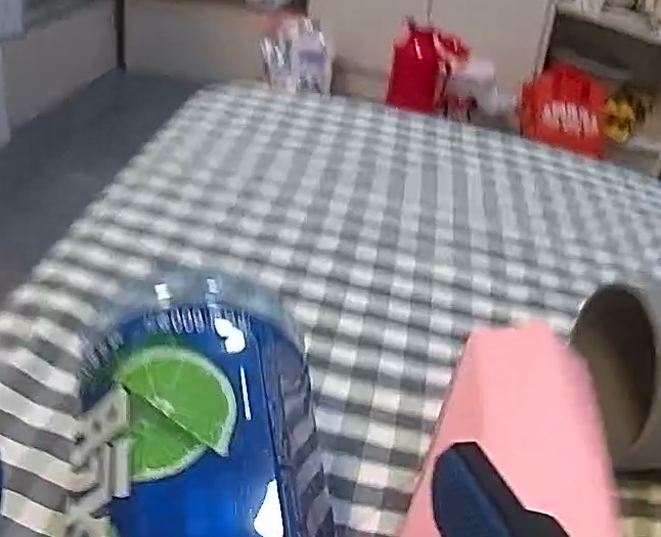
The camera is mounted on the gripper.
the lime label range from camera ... 13 cm
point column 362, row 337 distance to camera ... 27 cm
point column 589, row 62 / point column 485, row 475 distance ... 199 cm
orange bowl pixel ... Can't see any orange bowl
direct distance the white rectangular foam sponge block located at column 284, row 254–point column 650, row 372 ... White rectangular foam sponge block not visible
